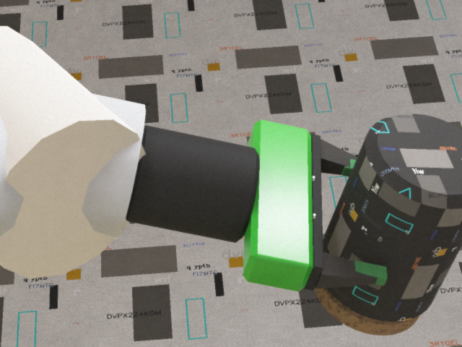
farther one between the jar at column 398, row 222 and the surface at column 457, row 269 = surface at column 457, row 269
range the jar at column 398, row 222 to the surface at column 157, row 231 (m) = 1.5
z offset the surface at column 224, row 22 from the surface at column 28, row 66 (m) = 1.9
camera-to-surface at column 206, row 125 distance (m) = 2.5
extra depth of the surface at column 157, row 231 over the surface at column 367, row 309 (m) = 1.4
